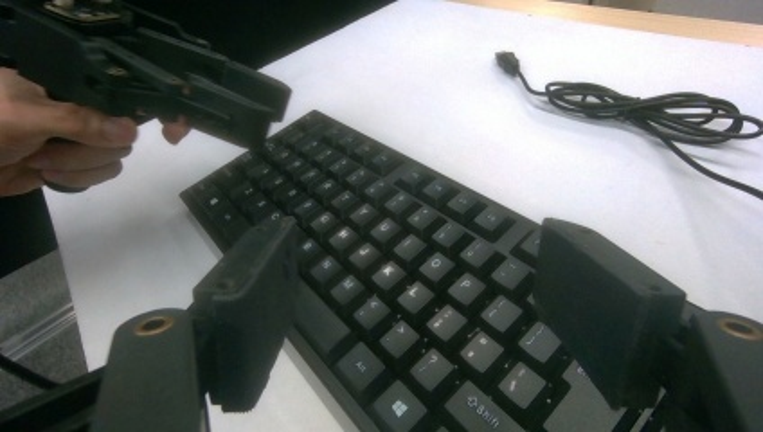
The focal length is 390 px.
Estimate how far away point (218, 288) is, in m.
0.07
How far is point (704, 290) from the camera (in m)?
0.18
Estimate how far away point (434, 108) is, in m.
0.33
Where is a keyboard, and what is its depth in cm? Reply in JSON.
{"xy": [425, 344], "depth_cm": 16.7}
